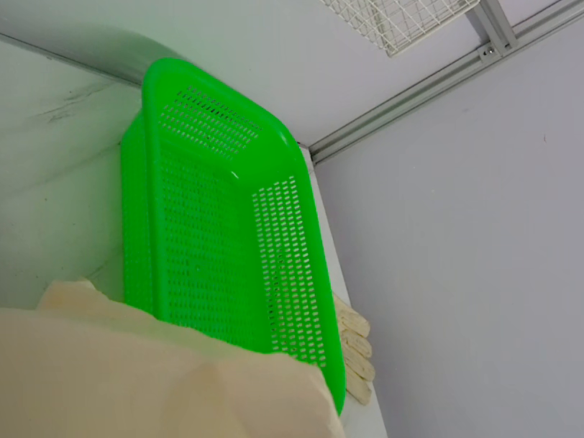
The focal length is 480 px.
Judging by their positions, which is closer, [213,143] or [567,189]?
[213,143]

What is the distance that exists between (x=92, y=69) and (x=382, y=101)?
497 millimetres

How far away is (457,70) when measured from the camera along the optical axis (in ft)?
2.66

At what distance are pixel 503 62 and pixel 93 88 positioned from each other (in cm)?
62.7

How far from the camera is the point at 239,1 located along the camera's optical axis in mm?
559

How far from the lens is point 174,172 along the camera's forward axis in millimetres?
605

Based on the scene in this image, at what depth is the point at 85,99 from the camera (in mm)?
547

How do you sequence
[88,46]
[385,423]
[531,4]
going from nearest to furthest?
[88,46], [531,4], [385,423]

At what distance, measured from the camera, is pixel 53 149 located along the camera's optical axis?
0.50 meters

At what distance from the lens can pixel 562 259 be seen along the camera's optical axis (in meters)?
0.72

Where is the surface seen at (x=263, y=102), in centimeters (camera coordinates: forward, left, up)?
(76.8, 4.2, 17.2)

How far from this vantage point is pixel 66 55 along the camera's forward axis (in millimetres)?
563

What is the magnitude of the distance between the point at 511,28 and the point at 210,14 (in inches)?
17.70

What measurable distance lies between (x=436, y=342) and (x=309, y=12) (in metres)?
0.54

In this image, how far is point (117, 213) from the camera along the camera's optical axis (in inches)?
20.79

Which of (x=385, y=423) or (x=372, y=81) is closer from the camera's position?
(x=372, y=81)

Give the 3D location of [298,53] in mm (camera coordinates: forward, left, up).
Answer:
(676, -11, 216)

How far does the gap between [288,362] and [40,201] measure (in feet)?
1.35

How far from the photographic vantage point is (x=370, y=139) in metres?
0.92

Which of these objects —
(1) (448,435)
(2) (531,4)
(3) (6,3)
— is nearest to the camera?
(3) (6,3)

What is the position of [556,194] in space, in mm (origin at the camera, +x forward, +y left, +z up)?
(727, -414, 36)

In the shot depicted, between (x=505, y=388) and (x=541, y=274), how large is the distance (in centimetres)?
18.0

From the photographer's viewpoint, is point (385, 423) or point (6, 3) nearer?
point (6, 3)
